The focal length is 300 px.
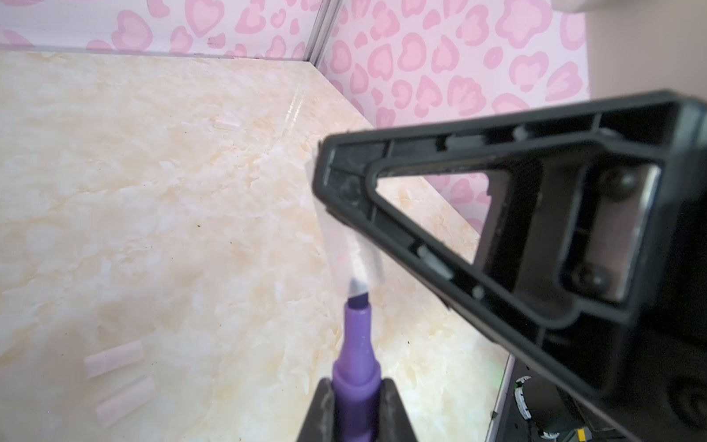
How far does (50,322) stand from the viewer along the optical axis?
0.767ft

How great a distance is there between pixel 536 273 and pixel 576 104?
0.129 ft

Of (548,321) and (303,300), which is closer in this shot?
(548,321)

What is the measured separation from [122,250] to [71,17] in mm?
358

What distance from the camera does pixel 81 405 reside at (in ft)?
0.704

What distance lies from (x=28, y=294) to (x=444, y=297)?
1.078 ft

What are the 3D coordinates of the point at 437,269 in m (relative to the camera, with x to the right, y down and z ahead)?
(0.021, 0.012, 0.075)

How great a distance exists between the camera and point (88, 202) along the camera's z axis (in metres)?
0.302

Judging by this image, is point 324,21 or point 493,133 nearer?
point 493,133

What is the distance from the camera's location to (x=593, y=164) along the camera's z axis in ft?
0.233

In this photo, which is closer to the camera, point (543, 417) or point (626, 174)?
point (626, 174)

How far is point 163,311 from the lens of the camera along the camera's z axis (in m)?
0.275

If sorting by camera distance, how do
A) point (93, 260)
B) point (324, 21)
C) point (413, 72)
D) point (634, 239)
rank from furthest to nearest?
point (324, 21)
point (413, 72)
point (93, 260)
point (634, 239)

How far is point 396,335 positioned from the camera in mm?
379

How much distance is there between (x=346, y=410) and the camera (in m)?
0.080

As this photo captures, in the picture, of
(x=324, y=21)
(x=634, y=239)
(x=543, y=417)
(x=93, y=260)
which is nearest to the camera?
(x=634, y=239)

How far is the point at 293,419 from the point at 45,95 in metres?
0.443

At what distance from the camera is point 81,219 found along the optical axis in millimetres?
290

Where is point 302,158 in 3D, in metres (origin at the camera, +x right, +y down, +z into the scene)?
(-0.087, -0.100, 0.509)

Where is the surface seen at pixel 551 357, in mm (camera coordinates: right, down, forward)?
(47, 30, 69)

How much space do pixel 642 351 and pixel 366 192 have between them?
0.069 m

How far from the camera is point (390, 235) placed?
7.7cm

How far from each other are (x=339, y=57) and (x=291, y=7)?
0.496ft
